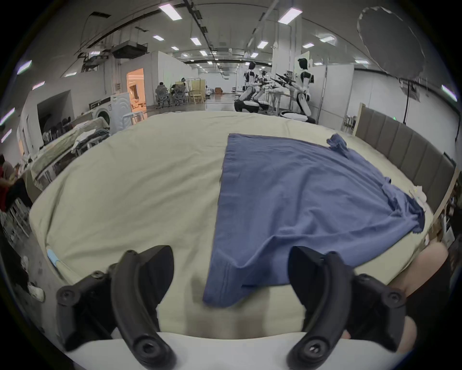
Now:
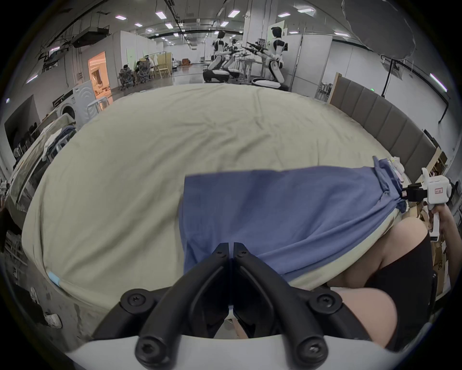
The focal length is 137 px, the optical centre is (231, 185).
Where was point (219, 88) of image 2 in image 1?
[250, 117]
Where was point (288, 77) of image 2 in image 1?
[314, 110]
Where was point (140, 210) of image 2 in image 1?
[164, 215]
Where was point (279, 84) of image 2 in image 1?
[306, 117]
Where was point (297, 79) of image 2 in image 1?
[324, 112]
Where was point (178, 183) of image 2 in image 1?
[207, 196]
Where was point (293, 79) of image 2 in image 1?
[319, 112]
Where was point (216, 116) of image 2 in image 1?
[248, 142]
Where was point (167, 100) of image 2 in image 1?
[201, 123]
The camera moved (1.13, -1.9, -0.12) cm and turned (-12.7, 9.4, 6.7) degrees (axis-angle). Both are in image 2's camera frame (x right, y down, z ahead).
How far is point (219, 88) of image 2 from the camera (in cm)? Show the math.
Match in image 1: (250, 117)
Lens distortion: too large to triangulate
Estimated depth ≈ 67.4 cm
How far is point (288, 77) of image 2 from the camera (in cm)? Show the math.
Match in image 1: (314, 110)
Lens distortion: too large to triangulate
Estimated depth ≈ 271.6 cm
